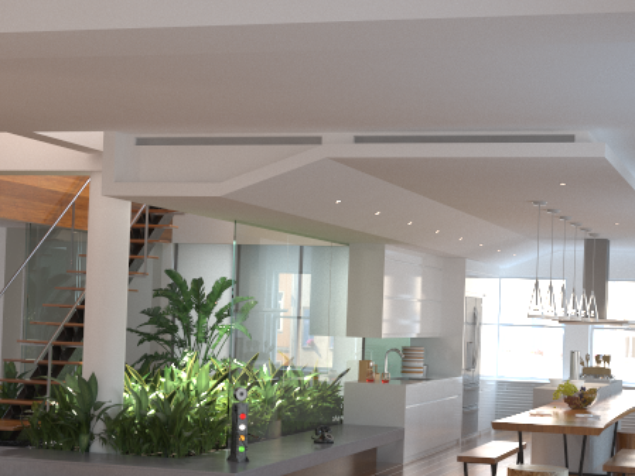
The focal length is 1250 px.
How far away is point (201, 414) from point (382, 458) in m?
3.29

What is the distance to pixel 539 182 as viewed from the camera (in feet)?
29.9

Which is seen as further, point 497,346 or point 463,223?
point 497,346

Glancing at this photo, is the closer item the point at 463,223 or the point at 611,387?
the point at 463,223

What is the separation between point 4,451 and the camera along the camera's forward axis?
32.1ft

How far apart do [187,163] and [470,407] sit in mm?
7911

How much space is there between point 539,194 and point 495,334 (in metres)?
7.37

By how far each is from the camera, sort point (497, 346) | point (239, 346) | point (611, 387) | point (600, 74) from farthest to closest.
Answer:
point (497, 346) → point (611, 387) → point (239, 346) → point (600, 74)

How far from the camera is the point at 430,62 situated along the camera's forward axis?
5.92 m

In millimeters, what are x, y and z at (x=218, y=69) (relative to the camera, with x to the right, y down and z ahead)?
(-488, -835, 6349)

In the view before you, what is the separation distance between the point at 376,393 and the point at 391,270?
4.32 ft

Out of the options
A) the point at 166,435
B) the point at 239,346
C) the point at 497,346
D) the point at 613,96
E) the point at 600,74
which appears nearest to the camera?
the point at 600,74

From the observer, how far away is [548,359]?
17.5m

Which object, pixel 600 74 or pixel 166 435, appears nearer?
pixel 600 74

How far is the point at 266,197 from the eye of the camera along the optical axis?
883 centimetres

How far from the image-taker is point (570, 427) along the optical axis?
31.5ft

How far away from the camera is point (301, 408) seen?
1196 centimetres

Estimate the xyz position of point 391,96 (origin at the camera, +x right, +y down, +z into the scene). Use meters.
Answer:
(0.40, -0.77, 6.88)

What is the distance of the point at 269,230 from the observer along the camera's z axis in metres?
11.1

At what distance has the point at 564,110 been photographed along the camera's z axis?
7060 millimetres

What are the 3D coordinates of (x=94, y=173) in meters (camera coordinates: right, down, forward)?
(-1.75, -0.51, 10.06)

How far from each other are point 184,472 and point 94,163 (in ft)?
8.64

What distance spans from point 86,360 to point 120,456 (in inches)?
33.6
